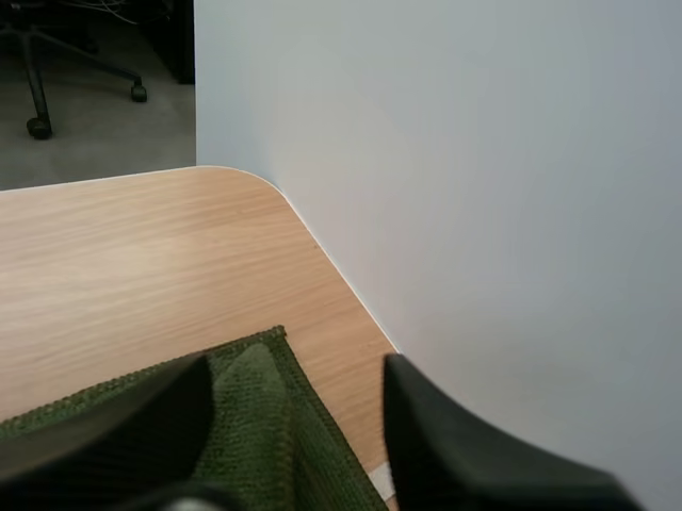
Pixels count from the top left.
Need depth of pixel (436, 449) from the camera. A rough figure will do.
3 inches

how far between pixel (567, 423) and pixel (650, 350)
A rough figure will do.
2 inches

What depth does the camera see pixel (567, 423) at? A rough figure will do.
6 inches

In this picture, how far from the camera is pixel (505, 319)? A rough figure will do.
6 inches

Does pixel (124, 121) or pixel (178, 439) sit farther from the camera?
pixel (124, 121)

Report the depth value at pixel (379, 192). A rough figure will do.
8 inches

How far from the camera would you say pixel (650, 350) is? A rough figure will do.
5 inches

